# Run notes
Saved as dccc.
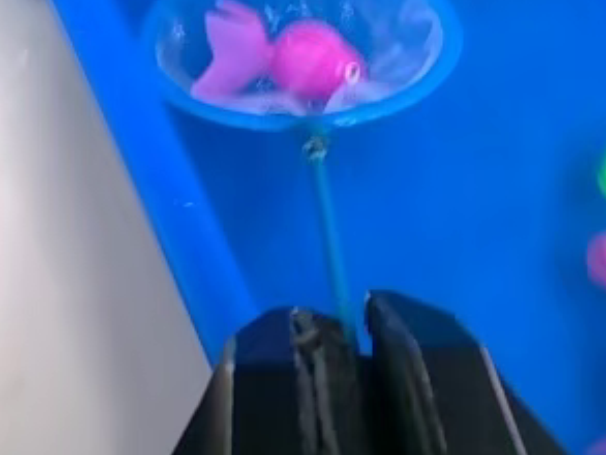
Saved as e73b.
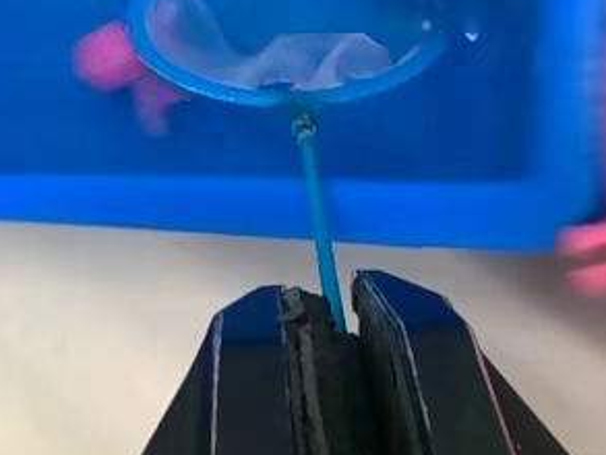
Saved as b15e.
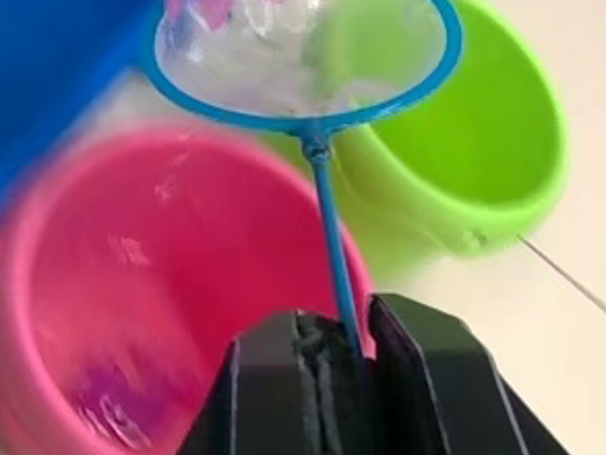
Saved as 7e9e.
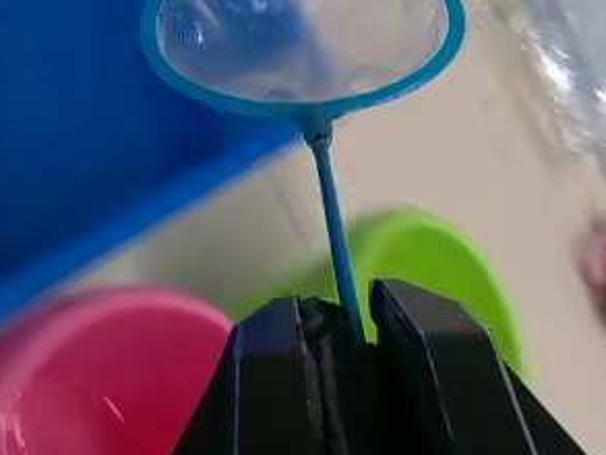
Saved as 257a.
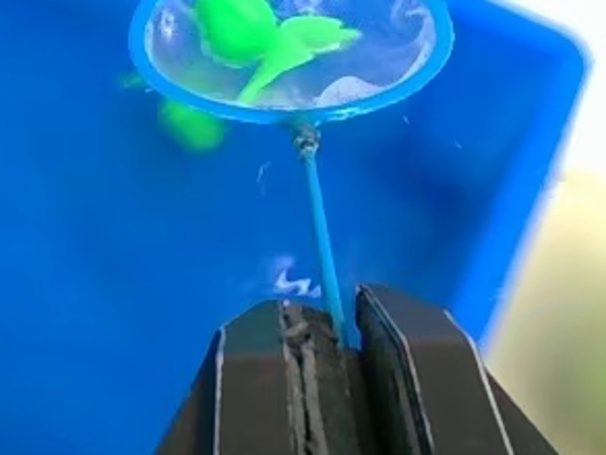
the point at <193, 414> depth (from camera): 69 millimeters
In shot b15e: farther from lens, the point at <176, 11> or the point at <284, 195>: The point at <284, 195>
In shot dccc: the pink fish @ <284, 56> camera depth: 184 millimeters
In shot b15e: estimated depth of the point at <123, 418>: 261 millimeters
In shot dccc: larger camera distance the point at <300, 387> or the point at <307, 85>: The point at <307, 85>
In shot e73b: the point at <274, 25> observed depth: 194 millimeters
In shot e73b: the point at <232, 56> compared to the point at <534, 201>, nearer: The point at <534, 201>
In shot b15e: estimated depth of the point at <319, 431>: 69 millimeters
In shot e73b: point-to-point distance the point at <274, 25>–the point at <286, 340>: 134 millimeters
